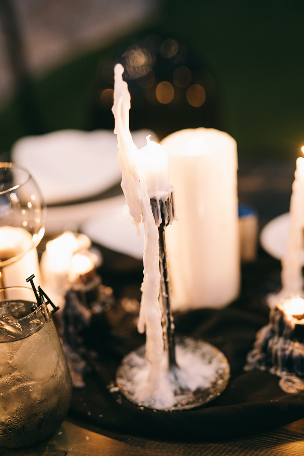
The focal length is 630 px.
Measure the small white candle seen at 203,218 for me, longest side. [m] 0.173 m
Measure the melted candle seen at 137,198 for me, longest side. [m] 0.245 m
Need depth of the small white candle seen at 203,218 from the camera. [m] 0.609 m
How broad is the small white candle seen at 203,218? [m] 0.064 m
